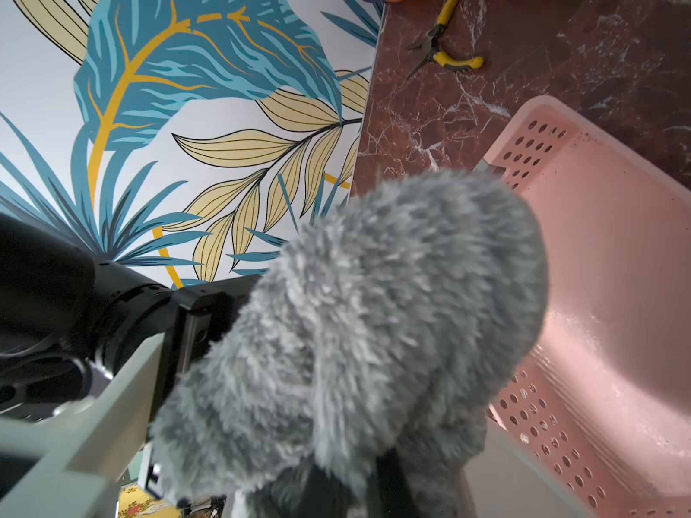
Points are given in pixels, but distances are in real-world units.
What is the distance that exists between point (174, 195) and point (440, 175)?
61.6cm

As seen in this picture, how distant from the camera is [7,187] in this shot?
18.05 inches

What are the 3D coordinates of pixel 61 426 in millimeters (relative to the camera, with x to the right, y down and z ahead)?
(-87, 48, 93)

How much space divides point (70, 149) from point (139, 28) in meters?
0.206

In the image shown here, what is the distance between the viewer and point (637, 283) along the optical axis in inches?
9.58

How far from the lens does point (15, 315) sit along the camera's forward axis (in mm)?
130

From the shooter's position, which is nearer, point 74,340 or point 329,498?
point 329,498

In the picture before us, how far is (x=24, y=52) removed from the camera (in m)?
0.401

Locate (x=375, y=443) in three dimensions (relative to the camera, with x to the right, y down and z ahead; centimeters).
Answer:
(0.7, 3.7, 6.4)

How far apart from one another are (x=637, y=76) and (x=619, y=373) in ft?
0.793

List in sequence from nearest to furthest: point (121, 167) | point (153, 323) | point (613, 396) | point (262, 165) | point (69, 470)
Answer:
point (69, 470)
point (153, 323)
point (613, 396)
point (121, 167)
point (262, 165)

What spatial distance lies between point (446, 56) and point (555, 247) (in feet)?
0.908

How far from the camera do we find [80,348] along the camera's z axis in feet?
0.547

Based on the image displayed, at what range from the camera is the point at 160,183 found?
548 mm

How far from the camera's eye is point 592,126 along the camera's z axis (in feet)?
0.652

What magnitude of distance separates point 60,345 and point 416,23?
1.800 ft

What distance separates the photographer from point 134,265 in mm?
597

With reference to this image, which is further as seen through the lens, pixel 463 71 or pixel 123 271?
pixel 463 71

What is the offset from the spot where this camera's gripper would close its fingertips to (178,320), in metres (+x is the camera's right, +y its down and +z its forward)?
(-0.080, -0.023, 0.040)

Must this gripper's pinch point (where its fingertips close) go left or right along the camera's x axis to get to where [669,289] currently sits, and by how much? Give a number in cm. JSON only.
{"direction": "right", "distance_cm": 25.9}

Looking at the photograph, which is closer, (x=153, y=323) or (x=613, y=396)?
(x=153, y=323)

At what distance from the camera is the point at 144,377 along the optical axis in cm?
12.6

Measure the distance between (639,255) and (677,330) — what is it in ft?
0.196

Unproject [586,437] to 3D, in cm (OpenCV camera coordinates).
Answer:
(23.7, 16.3, 28.0)

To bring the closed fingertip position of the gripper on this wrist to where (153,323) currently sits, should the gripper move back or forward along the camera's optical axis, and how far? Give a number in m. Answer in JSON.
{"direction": "forward", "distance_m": 0.062}

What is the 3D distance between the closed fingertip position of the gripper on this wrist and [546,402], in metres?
0.310

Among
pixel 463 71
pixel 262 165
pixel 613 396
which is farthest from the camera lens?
pixel 262 165
